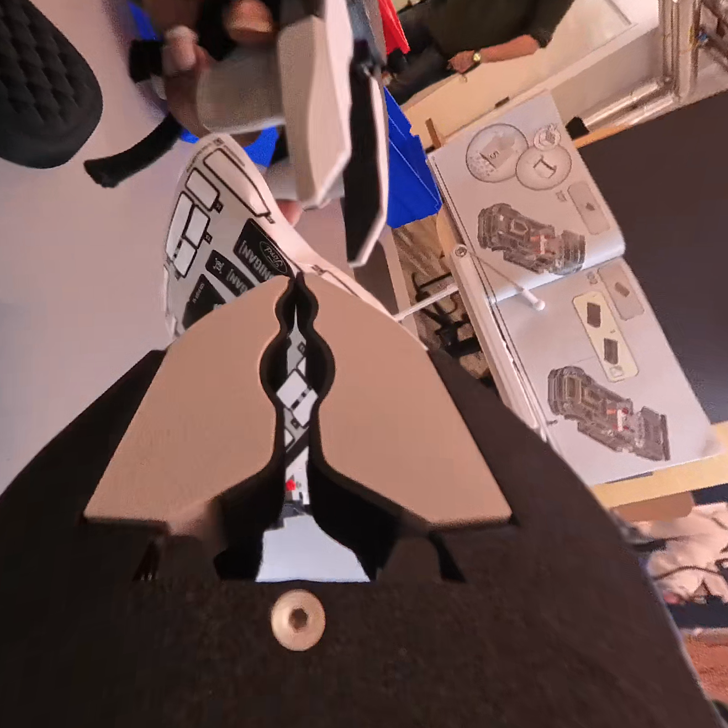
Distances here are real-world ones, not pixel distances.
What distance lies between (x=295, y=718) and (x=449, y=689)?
1.5 cm

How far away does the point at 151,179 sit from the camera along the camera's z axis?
32.2 cm

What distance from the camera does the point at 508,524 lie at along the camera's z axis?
70mm

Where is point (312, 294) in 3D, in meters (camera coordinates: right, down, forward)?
(-0.014, -0.019, 0.113)

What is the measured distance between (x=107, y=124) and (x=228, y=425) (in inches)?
13.50

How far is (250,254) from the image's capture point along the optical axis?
143mm

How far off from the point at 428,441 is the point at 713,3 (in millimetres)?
5517

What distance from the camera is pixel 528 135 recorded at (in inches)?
17.72

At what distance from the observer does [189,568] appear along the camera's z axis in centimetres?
5.8

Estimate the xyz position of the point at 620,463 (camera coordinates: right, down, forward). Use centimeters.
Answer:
(22.1, 8.3, 45.3)

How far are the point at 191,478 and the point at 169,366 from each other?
28mm

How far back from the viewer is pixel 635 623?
0.063 m

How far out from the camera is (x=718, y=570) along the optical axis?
2.552 metres

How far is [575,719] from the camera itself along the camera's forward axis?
0.051 m

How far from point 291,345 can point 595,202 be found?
0.410 m

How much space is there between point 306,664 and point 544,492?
43 mm

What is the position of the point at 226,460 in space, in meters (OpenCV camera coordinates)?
(-0.023, 0.015, 0.072)

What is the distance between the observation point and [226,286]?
0.153 metres
